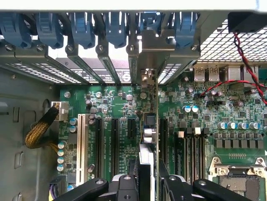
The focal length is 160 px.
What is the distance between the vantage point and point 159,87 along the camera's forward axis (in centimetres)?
21.8

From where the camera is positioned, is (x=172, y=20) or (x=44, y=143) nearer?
(x=172, y=20)

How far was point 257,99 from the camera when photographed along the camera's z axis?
214 millimetres

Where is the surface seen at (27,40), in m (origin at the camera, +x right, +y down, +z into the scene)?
(-0.066, -0.039, 0.102)

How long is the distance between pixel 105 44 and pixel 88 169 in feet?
0.518

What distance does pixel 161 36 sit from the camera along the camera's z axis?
10.4 centimetres

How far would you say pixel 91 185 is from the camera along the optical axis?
0.089 m

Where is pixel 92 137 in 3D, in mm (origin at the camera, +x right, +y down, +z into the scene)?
(-53, 46, 214)

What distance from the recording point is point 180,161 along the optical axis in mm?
207

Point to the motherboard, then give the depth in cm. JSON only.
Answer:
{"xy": [108, 105], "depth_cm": 21.7}

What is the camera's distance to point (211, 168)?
20.8 centimetres

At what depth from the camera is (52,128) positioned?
20.7 cm

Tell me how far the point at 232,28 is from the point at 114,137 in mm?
168

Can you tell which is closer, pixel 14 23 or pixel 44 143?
pixel 14 23

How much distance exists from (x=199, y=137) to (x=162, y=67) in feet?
0.384

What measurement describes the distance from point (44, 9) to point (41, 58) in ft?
0.170

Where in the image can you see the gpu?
[147, 157]

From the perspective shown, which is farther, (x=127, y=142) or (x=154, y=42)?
(x=127, y=142)

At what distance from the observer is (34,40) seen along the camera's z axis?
4.24 inches
